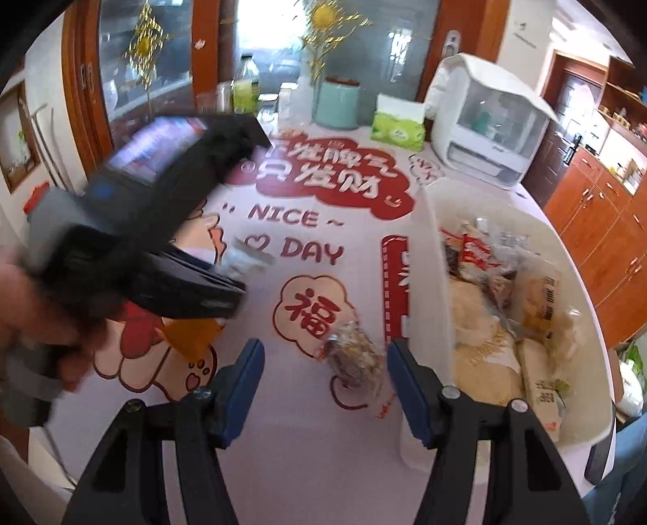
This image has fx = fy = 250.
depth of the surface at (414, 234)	28.0 centimeters.
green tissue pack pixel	(397, 127)
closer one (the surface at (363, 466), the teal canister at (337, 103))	The surface at (363, 466).
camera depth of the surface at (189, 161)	7.5 centimeters.
